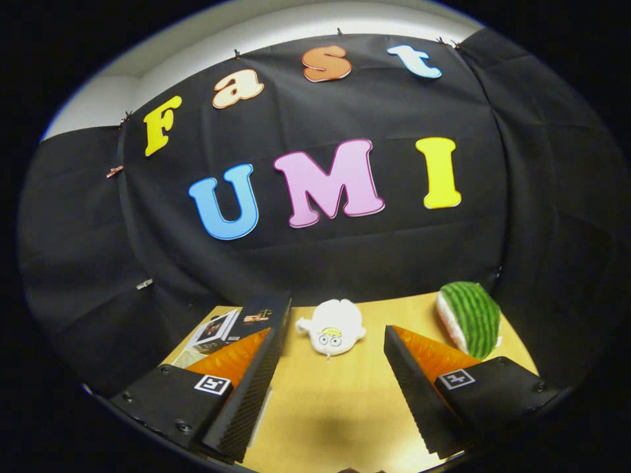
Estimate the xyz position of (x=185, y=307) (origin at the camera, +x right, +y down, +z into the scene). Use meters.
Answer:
(-0.772, 0.461, 1.028)

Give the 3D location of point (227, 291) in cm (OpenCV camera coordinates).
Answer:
(-43.3, 30.1, 96.3)

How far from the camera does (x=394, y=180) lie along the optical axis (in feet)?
2.352

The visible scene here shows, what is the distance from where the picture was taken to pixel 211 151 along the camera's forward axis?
77.0 centimetres

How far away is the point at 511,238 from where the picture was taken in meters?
0.662

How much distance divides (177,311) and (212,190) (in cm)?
83.0

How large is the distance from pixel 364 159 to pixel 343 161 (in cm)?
7.5

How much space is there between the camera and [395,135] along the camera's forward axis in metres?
0.662

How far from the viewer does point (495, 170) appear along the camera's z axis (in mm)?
626

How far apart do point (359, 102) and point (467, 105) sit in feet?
1.535

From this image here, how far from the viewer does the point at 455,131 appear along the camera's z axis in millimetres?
613

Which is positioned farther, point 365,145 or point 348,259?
point 348,259

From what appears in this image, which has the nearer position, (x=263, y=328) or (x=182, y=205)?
(x=263, y=328)

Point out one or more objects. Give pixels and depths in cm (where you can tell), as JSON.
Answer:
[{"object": "round plush slipper", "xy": [471, 317], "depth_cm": 36.5}, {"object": "dark box", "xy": [264, 315], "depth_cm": 61.1}, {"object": "light wooden table", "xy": [333, 407]}, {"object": "black cloth wall", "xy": [366, 256], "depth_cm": 82.0}, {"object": "lighter printed panel", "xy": [215, 330], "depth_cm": 58.5}, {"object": "small white plush toy", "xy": [334, 326], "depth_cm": 52.0}]

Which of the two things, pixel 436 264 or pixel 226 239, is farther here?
pixel 226 239

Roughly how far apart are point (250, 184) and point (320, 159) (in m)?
0.291

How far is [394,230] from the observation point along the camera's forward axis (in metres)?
0.773

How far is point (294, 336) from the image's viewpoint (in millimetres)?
640
